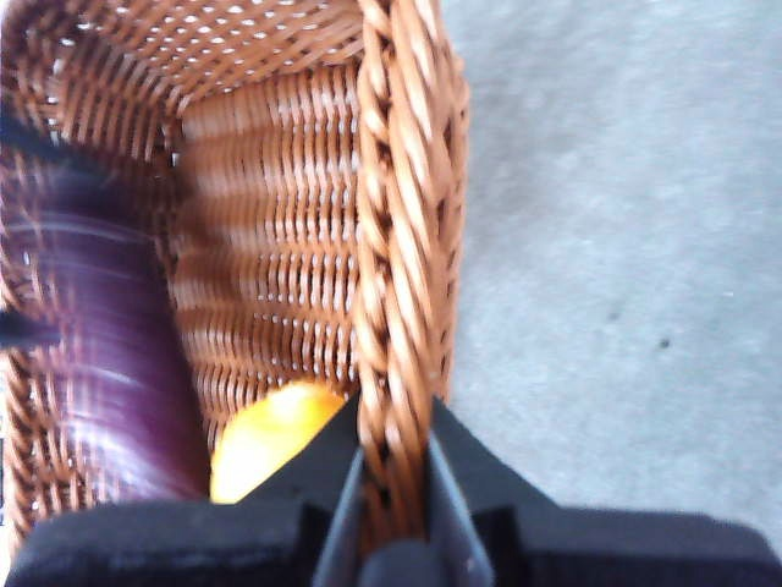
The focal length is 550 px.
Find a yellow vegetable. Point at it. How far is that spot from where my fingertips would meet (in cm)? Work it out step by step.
Where the fingertips would meet: pixel (400, 398), depth ~ 13.4 cm
Yellow vegetable: pixel (270, 431), depth ~ 17.1 cm
Forward = object depth - fingertip depth = 17.1 - 13.4 = 3.7 cm
Right of the fingertips ~ -4.0 cm
Down from the fingertips ~ 1.7 cm
Distance = sqrt(forward**2 + right**2 + down**2) = sqrt(3.7**2 + (-4.0)**2 + 1.7**2) = 5.7 cm
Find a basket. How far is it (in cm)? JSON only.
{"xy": [286, 137], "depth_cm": 20.6}
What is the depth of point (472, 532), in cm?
6.4
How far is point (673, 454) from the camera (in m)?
0.24
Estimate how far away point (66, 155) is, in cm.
21.6
